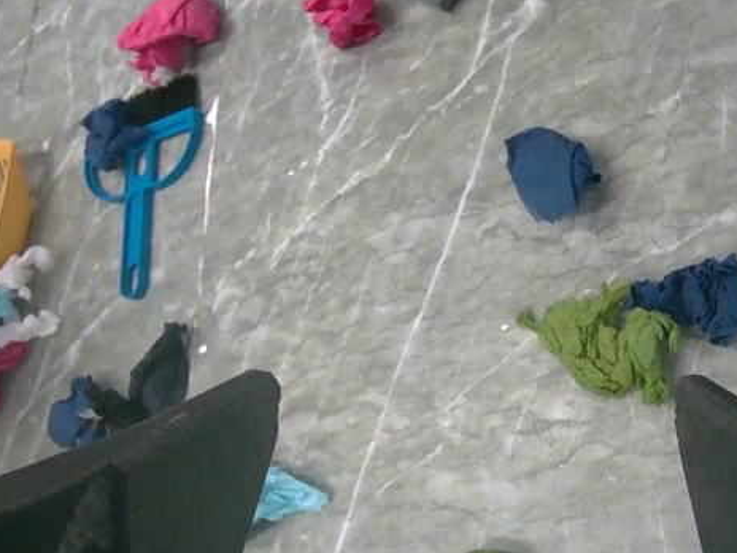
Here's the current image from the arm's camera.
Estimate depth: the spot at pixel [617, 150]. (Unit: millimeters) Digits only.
328
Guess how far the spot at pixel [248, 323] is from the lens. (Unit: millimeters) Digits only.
435
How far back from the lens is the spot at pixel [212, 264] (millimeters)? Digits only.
465
